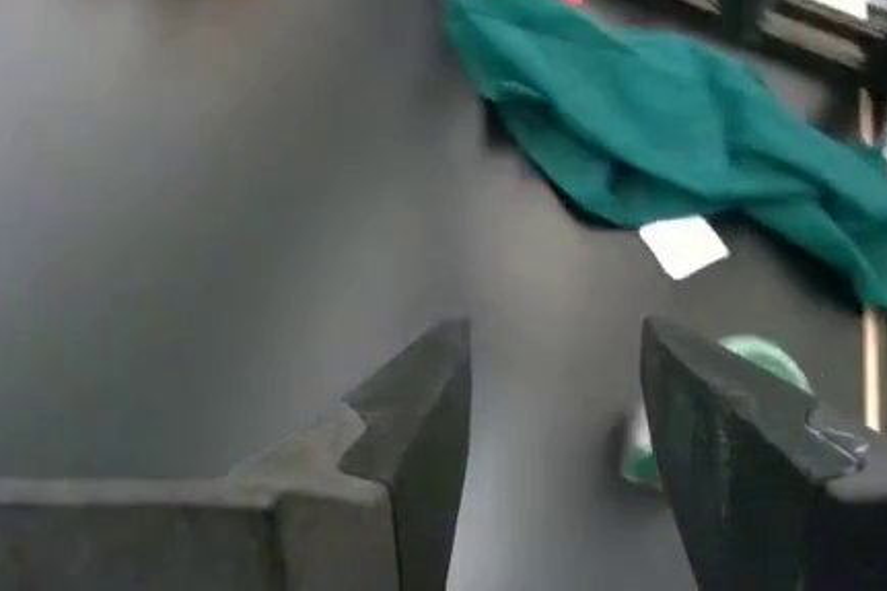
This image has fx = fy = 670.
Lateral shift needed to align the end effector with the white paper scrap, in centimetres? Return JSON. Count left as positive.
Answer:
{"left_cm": -11.5}
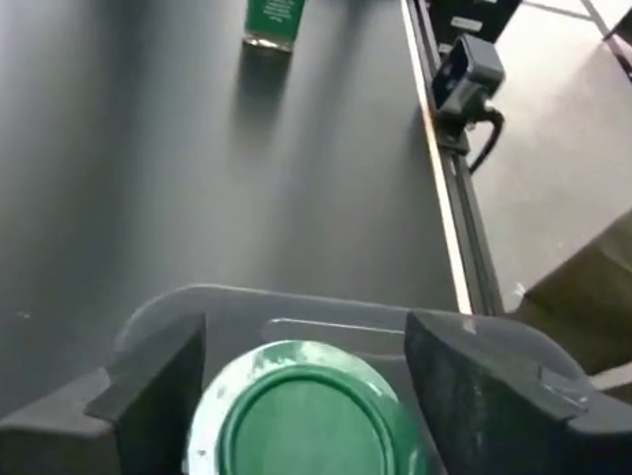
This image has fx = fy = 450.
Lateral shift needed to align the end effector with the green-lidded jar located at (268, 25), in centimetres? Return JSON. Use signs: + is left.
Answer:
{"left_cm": 1.1}
